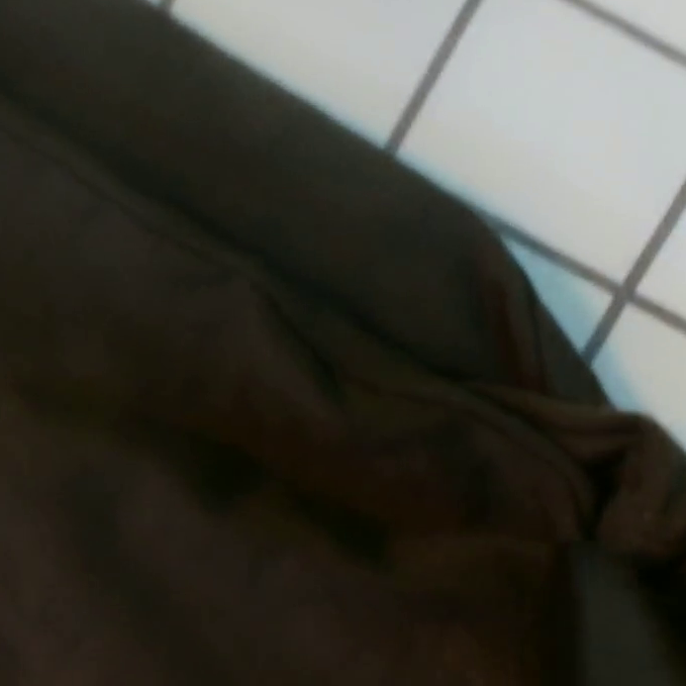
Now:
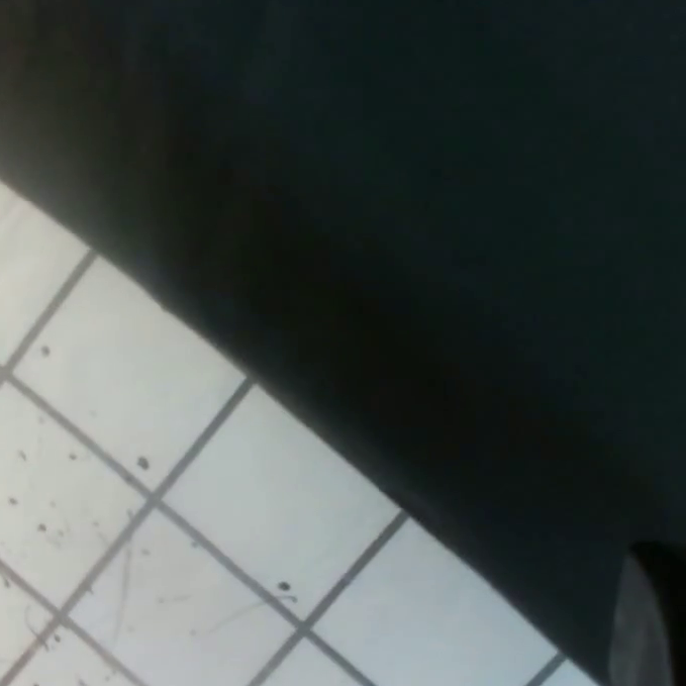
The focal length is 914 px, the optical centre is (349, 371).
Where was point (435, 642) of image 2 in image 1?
out of view
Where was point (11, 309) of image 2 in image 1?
out of view
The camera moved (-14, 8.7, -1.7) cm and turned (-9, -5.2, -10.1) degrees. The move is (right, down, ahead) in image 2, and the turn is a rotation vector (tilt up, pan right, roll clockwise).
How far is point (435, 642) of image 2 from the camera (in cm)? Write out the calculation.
In image 1: out of view, so can't triangulate
Depth by eye ≈ 22.2 cm
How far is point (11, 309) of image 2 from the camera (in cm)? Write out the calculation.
In image 1: out of view, so can't triangulate
Depth by eye ≈ 23.2 cm
